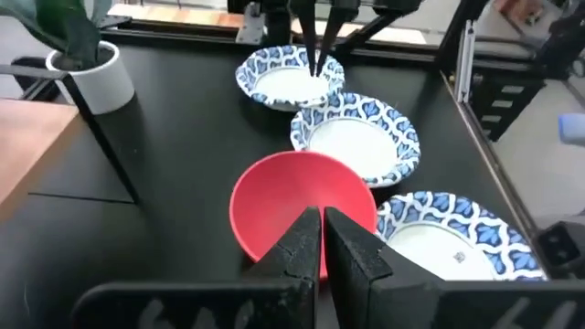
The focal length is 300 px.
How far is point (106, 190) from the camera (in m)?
0.38
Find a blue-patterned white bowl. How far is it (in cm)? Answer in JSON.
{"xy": [275, 80], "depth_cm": 54.8}
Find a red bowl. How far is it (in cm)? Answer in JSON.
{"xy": [295, 181], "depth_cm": 35.9}
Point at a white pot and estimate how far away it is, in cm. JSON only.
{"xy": [104, 82], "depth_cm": 44.1}
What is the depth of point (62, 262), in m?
0.32
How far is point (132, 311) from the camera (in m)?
0.04
